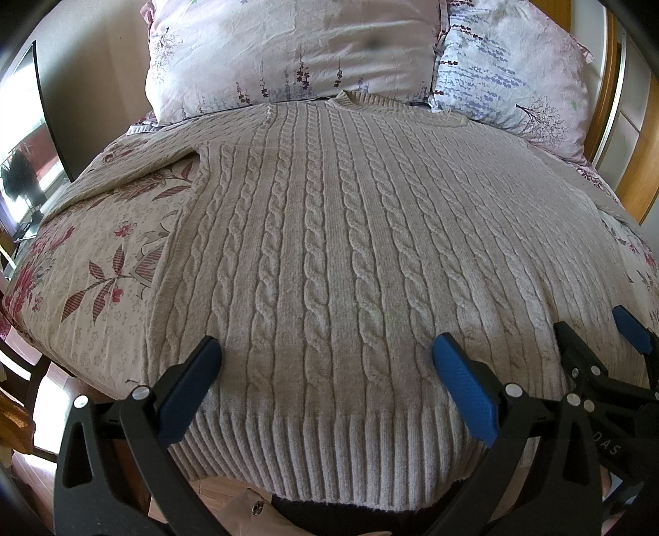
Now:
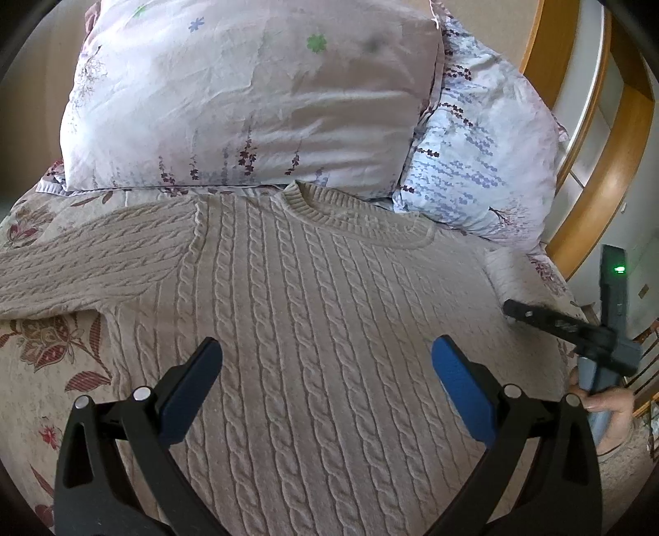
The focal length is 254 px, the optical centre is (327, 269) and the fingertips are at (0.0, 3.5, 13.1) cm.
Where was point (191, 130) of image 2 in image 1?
[257, 61]
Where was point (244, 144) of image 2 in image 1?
[299, 66]
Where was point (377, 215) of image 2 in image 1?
[414, 110]
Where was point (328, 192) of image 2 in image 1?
[371, 97]
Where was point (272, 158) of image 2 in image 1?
[321, 73]
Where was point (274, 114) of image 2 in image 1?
[316, 43]
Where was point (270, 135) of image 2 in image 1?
[316, 57]
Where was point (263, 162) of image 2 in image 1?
[315, 77]
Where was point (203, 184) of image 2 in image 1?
[272, 99]
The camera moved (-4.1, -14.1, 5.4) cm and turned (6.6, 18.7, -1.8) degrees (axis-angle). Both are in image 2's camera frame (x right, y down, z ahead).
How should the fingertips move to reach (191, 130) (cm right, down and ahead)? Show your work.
Match in image 1: (257, 61)
Lens distortion: too large to triangulate
Depth by eye ≈ 21.0 cm
Right of the camera ≈ -14.5 cm
Down from the camera ≈ -14.8 cm
From the fingertips = (right, down, depth) − fingertips = (-14.5, -14.8, 21.0) − (0.0, 3.5, 13.1) = (-14.5, -18.3, 7.9) cm
Would closing now pinch that exact spot? no
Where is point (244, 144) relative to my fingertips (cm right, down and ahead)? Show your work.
Match in image 1: (299, 66)
Lens distortion: too large to triangulate
Depth by eye ≈ 24.4 cm
Right of the camera ≈ -9.1 cm
Down from the camera ≈ -13.7 cm
From the fingertips = (right, down, depth) − fingertips = (-9.1, -13.7, 24.4) − (0.0, 3.5, 13.1) = (-9.1, -17.2, 11.3) cm
Would closing now pinch that exact spot? no
